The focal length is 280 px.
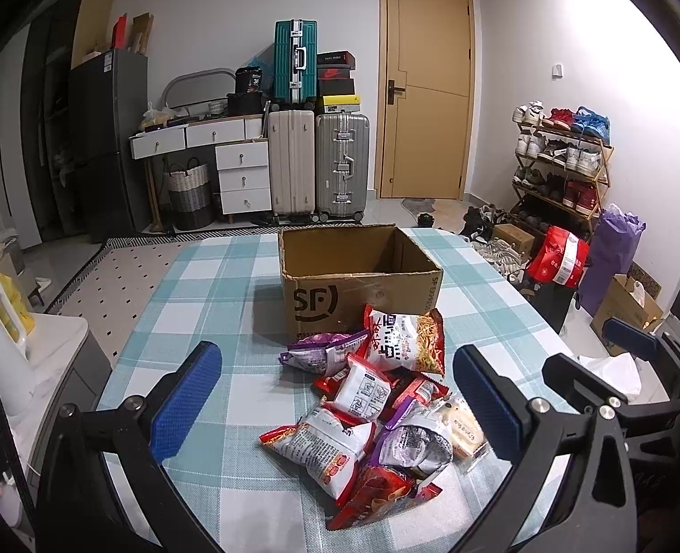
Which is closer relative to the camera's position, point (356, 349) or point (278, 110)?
point (356, 349)

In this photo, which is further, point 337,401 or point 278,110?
point 278,110

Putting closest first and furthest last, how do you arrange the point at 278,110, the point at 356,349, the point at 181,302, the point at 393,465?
1. the point at 393,465
2. the point at 356,349
3. the point at 181,302
4. the point at 278,110

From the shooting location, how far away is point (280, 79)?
179.3cm

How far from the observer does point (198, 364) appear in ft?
0.295

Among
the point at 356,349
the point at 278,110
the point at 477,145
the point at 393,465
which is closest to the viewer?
the point at 393,465

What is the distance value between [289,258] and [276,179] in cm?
172.8

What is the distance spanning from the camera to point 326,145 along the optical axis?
197.8 centimetres

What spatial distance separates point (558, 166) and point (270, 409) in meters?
2.102

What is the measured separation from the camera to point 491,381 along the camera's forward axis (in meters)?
0.082

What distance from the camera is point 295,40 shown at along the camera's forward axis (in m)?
1.622

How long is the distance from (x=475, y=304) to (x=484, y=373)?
50.7 centimetres

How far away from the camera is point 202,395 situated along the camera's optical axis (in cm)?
8.9

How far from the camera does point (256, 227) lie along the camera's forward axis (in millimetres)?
2181

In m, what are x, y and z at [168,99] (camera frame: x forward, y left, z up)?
(1.714, 1.503, 1.530)

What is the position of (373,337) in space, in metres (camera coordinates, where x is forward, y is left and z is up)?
(0.358, -0.044, -0.080)

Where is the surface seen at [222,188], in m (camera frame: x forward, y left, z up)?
(2.006, 0.937, 0.697)

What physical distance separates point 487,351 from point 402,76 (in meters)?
2.972

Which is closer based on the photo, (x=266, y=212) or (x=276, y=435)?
(x=276, y=435)

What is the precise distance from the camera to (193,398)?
0.082 meters

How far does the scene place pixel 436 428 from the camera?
8.91 inches

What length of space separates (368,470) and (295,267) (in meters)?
0.410

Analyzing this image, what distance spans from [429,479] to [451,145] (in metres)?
3.427
